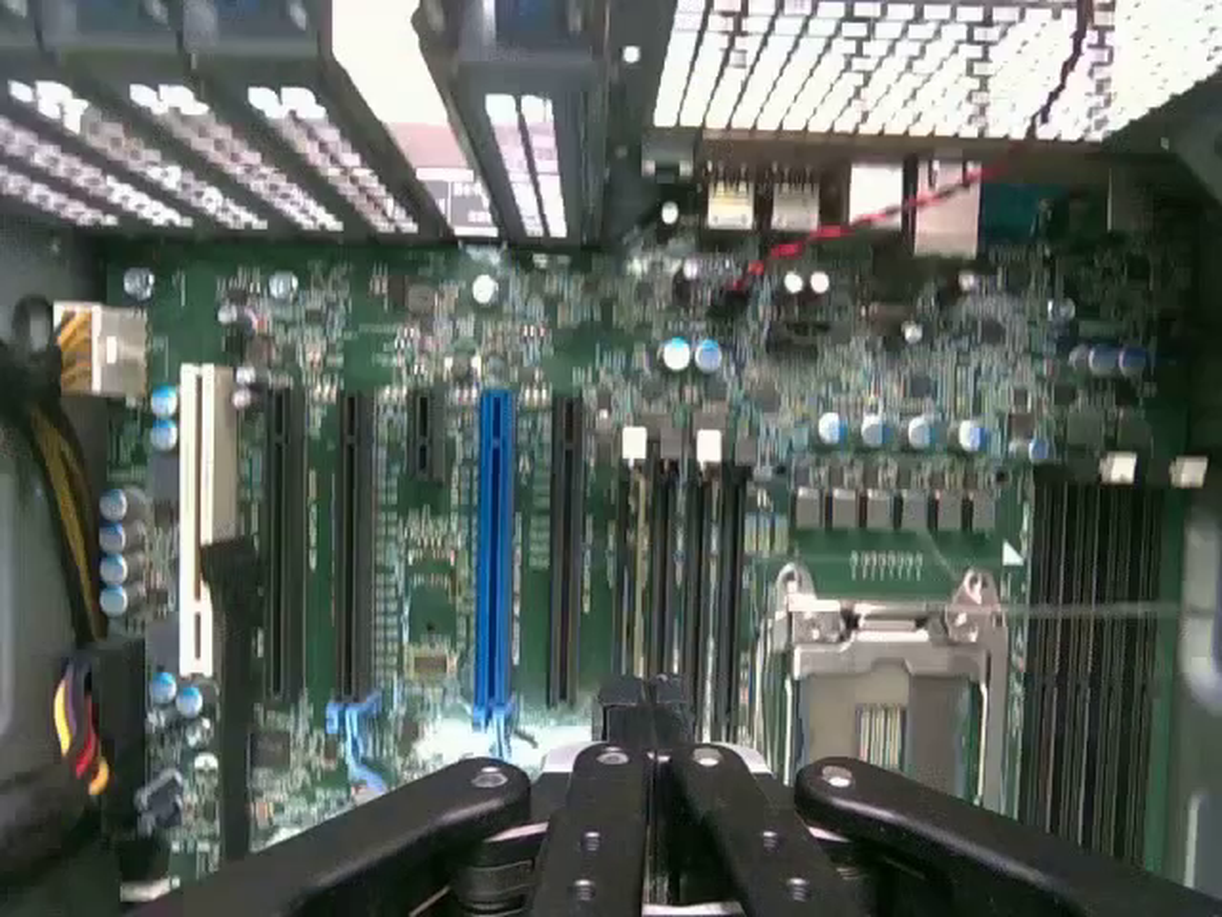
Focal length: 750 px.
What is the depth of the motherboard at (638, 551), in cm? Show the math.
Actual size: about 26.5 cm
Endpoints: (127, 562), (1030, 543)
Size in pixels = sqrt((1030 - 127)^2 + (562 - 543)^2) = 903 px
Depth = focal length * actual size / size in pixels = 750 * 26.5 / 903 = 22.0 cm
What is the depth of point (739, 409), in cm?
22.2
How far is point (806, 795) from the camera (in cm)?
9.9
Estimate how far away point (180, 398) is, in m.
0.218
